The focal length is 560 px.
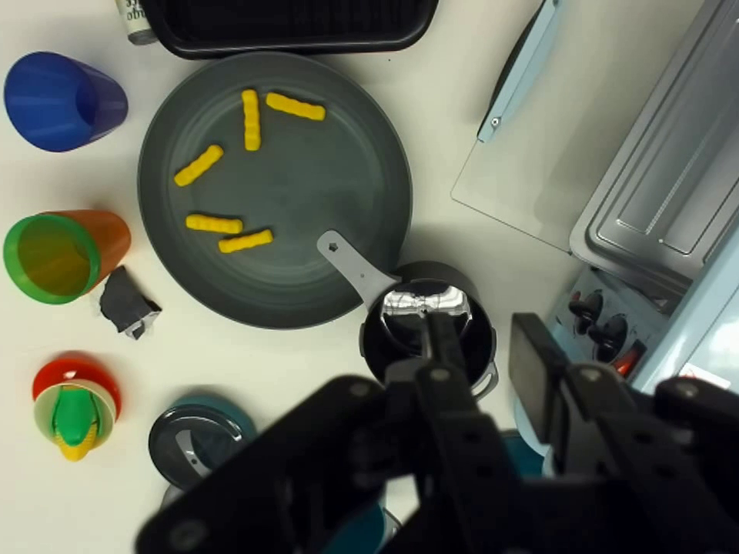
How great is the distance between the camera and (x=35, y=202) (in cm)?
57.1

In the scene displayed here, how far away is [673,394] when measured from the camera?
0.386 feet

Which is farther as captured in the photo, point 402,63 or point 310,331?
point 310,331

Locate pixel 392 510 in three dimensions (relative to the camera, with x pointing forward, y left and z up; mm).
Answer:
(650, -26, -270)

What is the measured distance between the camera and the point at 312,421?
11.0cm

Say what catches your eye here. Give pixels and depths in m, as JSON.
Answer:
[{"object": "oven", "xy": [715, 322], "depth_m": 0.335}, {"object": "black pot", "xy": [440, 271], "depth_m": 0.520}, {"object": "lowered door", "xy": [550, 155], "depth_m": 0.517}]

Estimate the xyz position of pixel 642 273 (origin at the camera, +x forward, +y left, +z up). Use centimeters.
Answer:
(43.5, -21.1, 0.3)

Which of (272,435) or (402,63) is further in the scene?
(402,63)

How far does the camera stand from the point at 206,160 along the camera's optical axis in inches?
20.73

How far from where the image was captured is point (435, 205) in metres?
0.540

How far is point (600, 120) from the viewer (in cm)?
50.5

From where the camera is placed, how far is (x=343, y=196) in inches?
21.16

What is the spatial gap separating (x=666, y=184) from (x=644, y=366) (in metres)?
0.152

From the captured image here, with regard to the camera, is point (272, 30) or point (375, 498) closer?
point (375, 498)

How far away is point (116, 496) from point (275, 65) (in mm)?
532

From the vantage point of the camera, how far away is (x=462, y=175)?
1.736ft

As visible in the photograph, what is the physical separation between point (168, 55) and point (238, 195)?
0.140 meters

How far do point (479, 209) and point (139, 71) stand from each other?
342 millimetres
